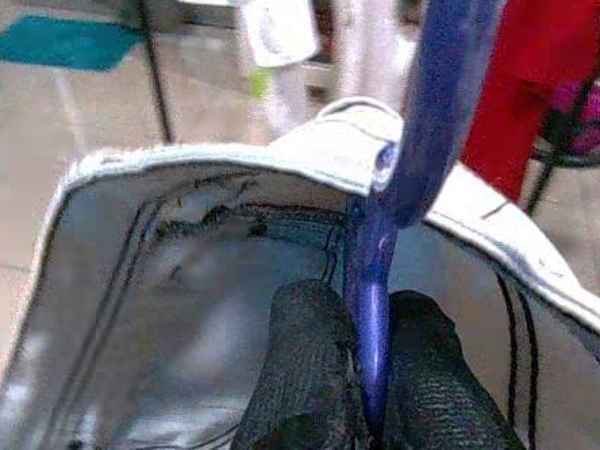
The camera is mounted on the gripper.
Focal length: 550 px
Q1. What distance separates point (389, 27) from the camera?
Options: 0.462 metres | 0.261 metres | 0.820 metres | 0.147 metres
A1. 0.820 metres

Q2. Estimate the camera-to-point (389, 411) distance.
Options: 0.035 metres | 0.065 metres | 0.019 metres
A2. 0.065 metres

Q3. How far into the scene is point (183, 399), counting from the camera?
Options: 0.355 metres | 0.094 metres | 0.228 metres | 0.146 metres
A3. 0.146 metres

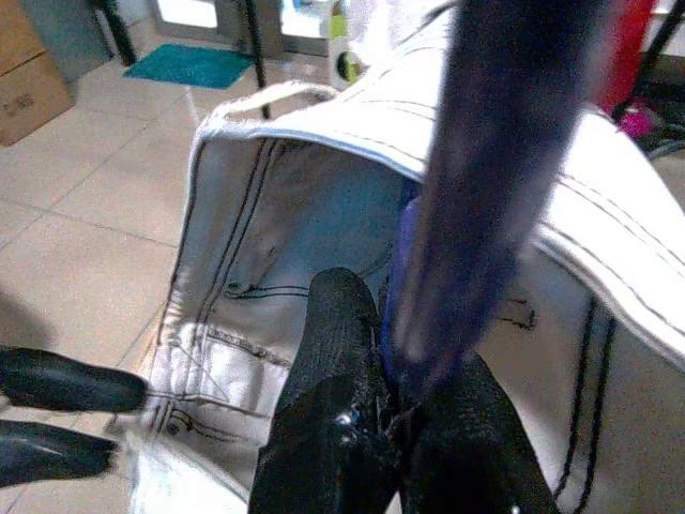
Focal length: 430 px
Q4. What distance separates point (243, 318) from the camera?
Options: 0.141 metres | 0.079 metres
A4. 0.141 metres

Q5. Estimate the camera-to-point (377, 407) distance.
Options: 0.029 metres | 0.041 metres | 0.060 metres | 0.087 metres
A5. 0.060 metres

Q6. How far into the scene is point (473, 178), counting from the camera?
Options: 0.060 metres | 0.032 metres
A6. 0.060 metres

